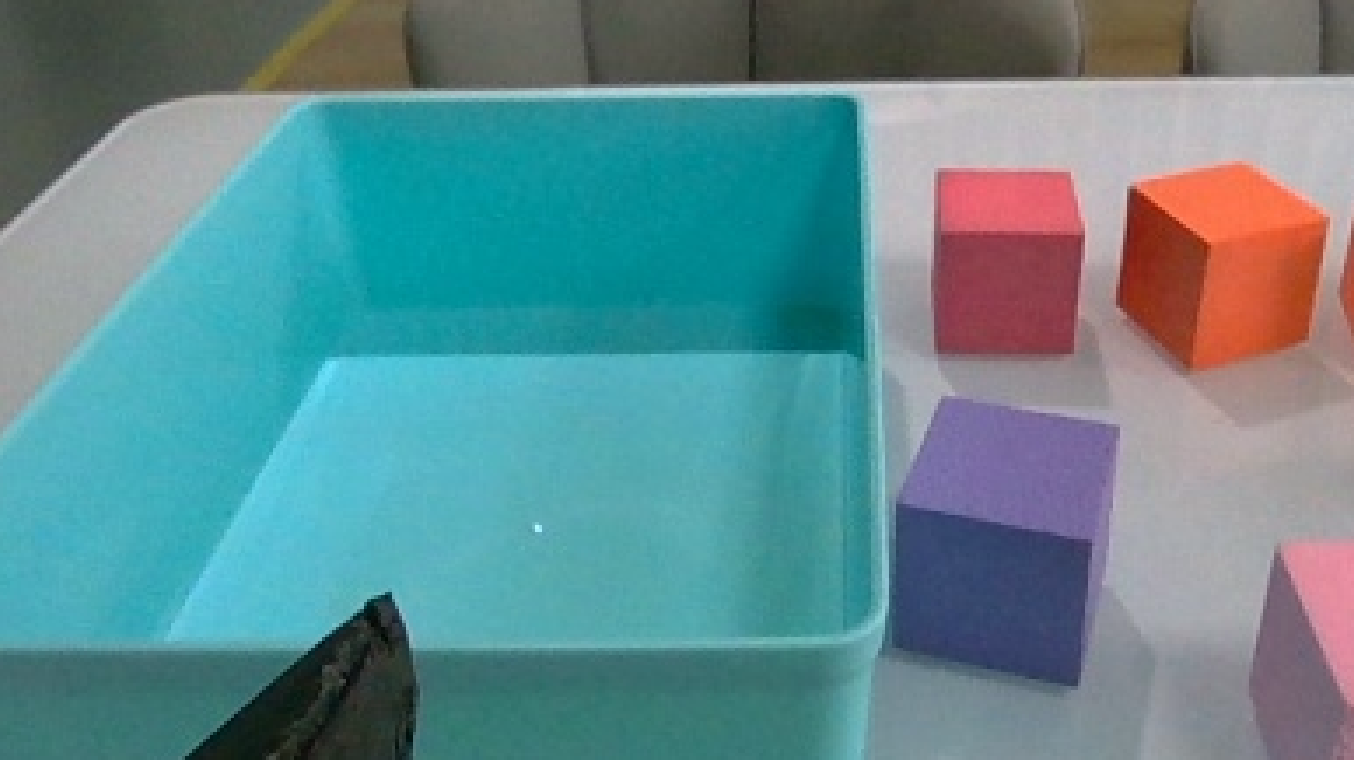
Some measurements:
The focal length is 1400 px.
If the robot picked up the orange cube @ [1219, 246], which horizontal direction would it need to carry it to reach the purple cube @ [1009, 485]?

left

In the photo, is the big turquoise plastic bin @ [519, 362] right or left of the purple cube @ [1009, 485]?

left

Is the orange cube @ [1219, 246] broader than 4 cm?

yep

Which way does the orange cube @ [1219, 246] have to go in the picture to reach the purple cube @ [1009, 485]? Up or down?

down

Starting at the purple cube @ [1009, 485] in the picture, would you move down or up to reach the big turquoise plastic bin @ [519, 362]?

up

